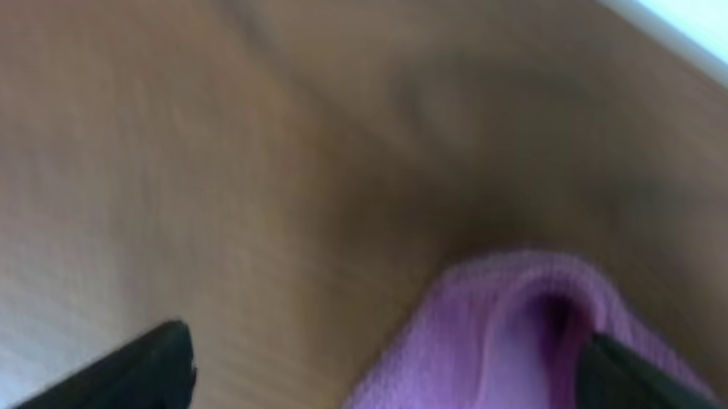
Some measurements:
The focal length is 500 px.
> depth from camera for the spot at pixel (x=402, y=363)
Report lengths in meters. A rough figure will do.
0.19
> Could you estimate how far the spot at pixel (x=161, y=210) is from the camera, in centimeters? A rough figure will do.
18
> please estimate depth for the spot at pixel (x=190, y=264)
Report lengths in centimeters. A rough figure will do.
18
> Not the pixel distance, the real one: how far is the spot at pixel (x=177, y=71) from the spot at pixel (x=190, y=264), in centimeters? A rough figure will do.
7
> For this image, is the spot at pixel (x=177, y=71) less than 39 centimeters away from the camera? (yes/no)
yes
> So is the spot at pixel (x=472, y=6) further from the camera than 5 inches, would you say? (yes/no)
yes
